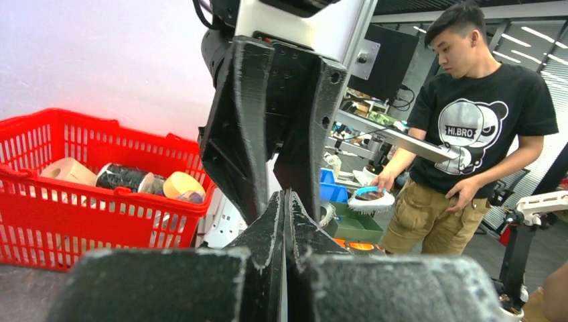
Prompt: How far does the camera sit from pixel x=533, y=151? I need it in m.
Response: 1.057m

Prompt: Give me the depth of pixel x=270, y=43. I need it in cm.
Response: 18.6cm

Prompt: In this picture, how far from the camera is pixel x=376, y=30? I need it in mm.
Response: 890mm

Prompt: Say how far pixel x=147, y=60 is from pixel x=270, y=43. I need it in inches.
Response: 25.7in

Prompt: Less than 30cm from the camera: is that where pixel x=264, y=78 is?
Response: yes

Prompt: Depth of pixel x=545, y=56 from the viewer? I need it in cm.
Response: 375.8cm

